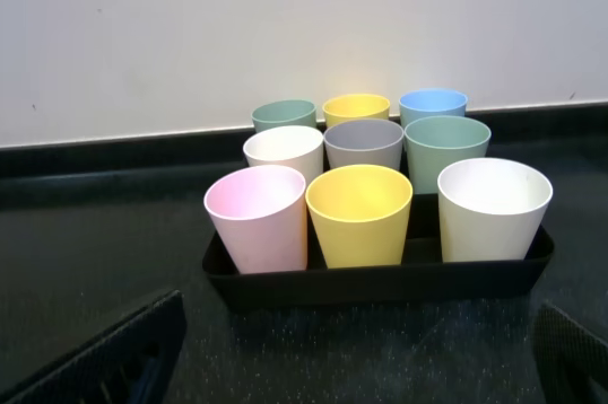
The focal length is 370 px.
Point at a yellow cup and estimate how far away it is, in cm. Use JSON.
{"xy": [358, 193], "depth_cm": 34.8}
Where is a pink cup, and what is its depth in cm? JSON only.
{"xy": [252, 191], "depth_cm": 33.9}
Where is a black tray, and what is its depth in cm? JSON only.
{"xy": [426, 280], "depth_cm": 29.9}
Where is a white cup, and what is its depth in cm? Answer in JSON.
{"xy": [496, 193], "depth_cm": 33.0}
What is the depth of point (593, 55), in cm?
50.9
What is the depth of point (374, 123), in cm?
42.6
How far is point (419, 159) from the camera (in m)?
0.373
